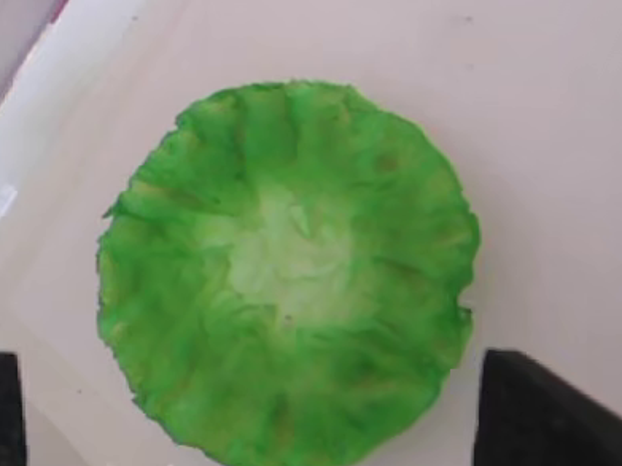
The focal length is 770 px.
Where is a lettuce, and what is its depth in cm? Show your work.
Position in the image: (290, 275)
Opposite edges: (186, 446), (389, 113)
Size in the image = √((389 − 186)² + (446 − 113)²) = 390 px
Physical size ≈ 11.5 cm
Depth = focal length × physical size ÷ size in the image = 770 × 11.5 ÷ 390 = 22.7 cm
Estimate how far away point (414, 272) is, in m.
0.215
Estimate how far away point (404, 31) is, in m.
0.249
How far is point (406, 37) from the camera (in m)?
0.248
